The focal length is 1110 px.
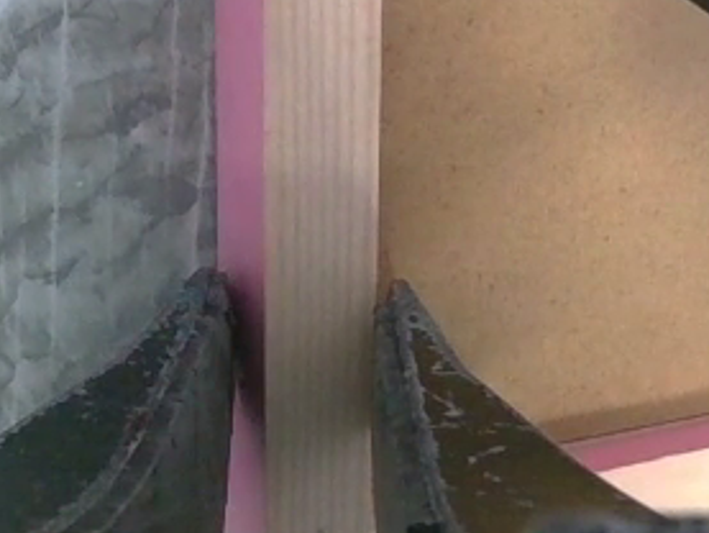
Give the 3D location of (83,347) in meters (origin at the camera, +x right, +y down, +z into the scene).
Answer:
(-0.036, 0.011, 0.150)

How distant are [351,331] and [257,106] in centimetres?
3.2

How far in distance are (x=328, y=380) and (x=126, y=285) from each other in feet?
0.100

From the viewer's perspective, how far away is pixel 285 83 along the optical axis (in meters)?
0.130

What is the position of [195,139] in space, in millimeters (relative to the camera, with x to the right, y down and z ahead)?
(-21, -17, 148)

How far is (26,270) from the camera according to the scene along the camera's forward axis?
0.472ft

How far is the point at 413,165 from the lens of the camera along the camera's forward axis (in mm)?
156

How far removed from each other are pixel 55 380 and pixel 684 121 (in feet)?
0.337

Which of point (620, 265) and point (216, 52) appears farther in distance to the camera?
point (620, 265)

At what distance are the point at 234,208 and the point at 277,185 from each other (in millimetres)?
12

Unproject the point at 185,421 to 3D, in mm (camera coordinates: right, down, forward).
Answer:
(-14, 13, 95)

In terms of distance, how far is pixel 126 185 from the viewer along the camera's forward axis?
14.6cm

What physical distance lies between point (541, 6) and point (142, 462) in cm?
9.9

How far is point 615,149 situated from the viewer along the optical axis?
170 millimetres

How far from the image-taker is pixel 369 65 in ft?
0.438

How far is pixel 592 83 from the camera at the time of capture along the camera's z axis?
0.165 m

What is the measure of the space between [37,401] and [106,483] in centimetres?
7.3

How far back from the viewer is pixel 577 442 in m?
0.181

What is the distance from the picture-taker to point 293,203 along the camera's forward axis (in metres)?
0.135
